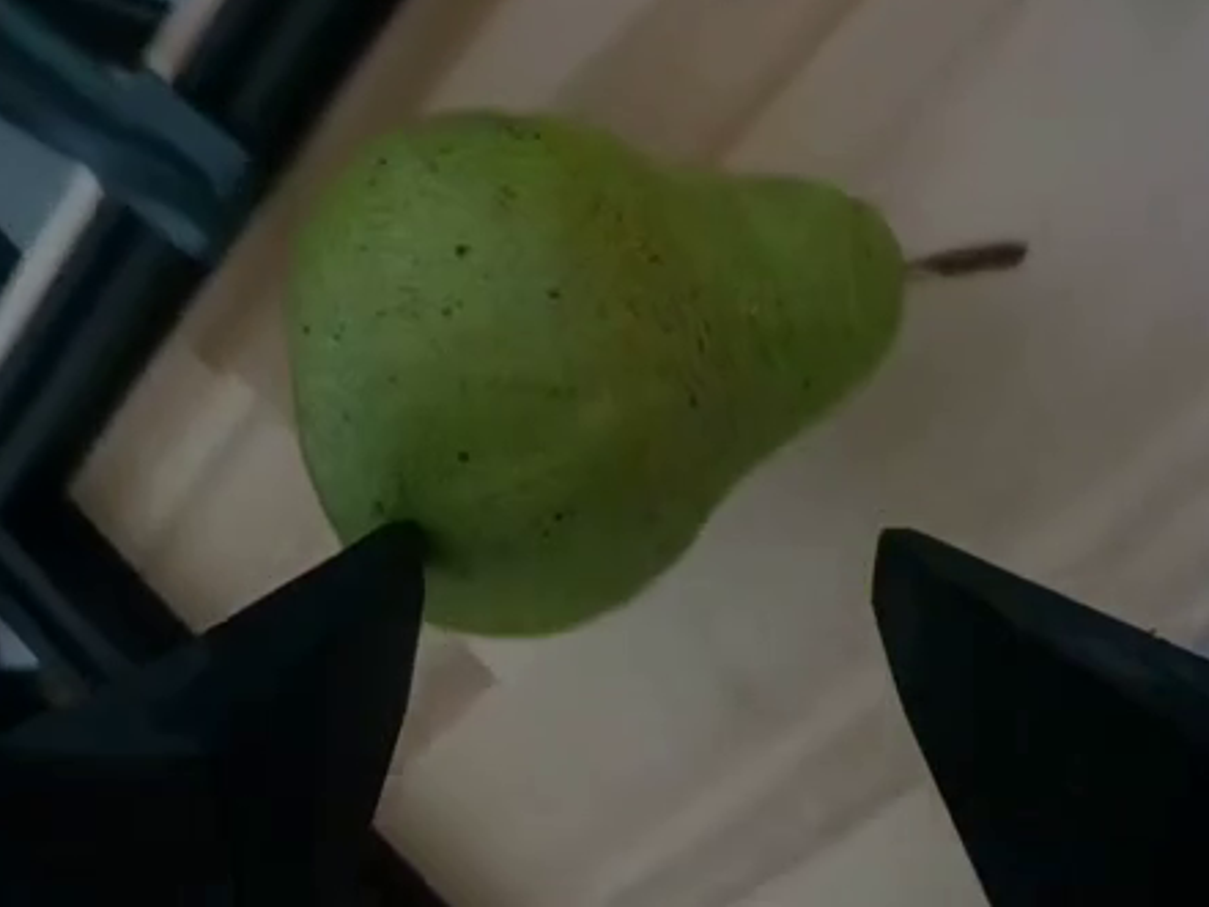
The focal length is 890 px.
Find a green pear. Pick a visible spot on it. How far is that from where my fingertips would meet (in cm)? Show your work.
Where the fingertips would meet: at (667, 579), depth ~ 11.0 cm
Green pear: at (566, 363), depth ~ 10.4 cm
Ahead = object depth - fingertip depth = 10.4 - 11.0 = -0.6 cm
Right of the fingertips ~ -1.2 cm
Down from the fingertips ~ -2.6 cm
Total distance = sqrt(ahead**2 + right**2 + down**2) = sqrt((-0.6)**2 + (-1.2)**2 + (-2.6)**2) = 2.9 cm
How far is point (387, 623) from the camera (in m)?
0.09
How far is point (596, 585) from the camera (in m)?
0.11
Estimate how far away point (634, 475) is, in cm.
10.8
